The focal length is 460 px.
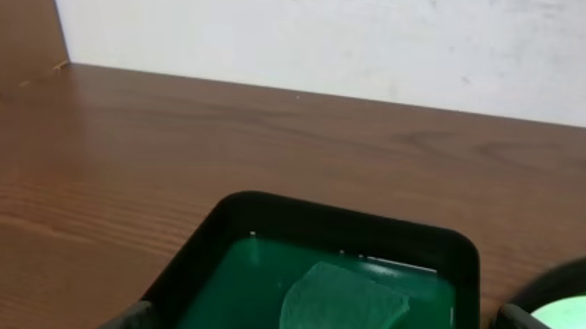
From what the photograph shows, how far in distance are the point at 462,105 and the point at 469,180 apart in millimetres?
160

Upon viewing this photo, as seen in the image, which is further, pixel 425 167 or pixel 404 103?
pixel 404 103

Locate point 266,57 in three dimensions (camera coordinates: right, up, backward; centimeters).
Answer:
(-3.4, 14.2, -61.1)

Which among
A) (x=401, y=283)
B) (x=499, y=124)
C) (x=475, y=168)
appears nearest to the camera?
(x=401, y=283)

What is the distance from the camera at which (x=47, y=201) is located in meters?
0.416

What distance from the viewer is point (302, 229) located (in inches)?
13.96

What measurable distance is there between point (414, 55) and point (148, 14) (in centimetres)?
35.6

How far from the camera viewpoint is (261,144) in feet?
1.649

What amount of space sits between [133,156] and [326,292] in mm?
286

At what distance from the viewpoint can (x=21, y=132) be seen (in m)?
0.527

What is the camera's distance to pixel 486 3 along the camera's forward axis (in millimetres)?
500

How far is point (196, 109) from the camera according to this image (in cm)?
57.9

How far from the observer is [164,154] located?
485 mm

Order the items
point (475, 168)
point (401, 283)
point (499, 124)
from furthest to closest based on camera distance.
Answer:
point (499, 124)
point (475, 168)
point (401, 283)

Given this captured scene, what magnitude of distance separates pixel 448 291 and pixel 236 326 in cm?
14.7

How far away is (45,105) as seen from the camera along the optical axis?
0.589 meters

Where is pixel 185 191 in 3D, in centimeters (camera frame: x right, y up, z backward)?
(-9.8, -2.5, -43.0)

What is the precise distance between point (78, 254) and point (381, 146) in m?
0.309

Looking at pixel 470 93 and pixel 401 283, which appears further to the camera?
pixel 470 93

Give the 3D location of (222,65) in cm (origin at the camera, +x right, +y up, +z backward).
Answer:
(-9.6, 13.5, -63.8)

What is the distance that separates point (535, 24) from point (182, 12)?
0.436 m

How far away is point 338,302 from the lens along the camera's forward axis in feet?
0.899
